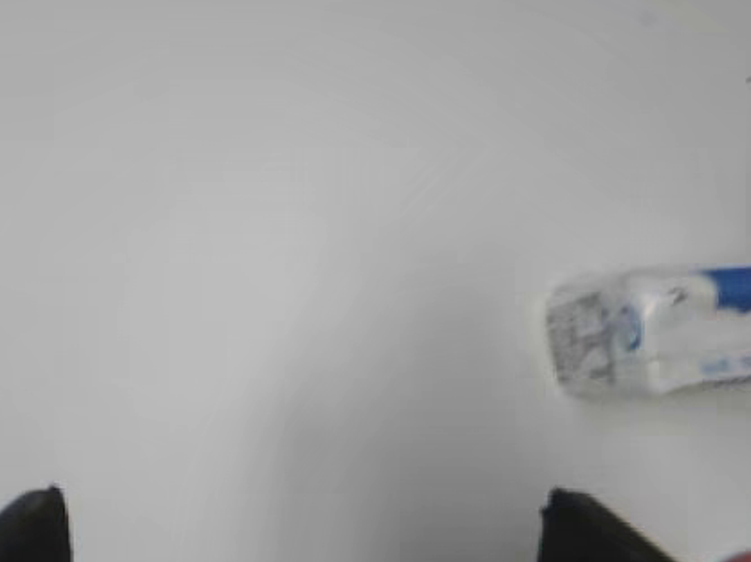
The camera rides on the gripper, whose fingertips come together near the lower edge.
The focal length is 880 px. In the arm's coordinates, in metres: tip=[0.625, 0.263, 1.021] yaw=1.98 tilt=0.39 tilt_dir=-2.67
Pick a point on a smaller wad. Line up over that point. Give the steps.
Smaller wad: pixel (634, 332)
Going straight down, the gripper lands at: (306, 407)
Error right in the image ~ 0.100 m
Error up in the image ~ 0.033 m
Image right, in the arm's axes = (cos(yaw), sin(yaw)) = (cos(1.98), sin(1.98)) = (-0.398, 0.917)
Image up, in the arm's axes = (-sin(yaw), cos(yaw)) = (-0.917, -0.398)
Move = error right * image right + error up * image up = 0.100 * (-0.398, 0.917) + 0.033 * (-0.917, -0.398) = (-0.070, 0.079) m
New position = tip + move = (0.625, 0.263) + (-0.070, 0.079) = (0.555, 0.342) m
Length of the move = sqrt((-0.070)**2 + 0.079**2) = 0.106 m
Lined up before moving (within 0.02 m)? 0.106 >= 0.02, so no
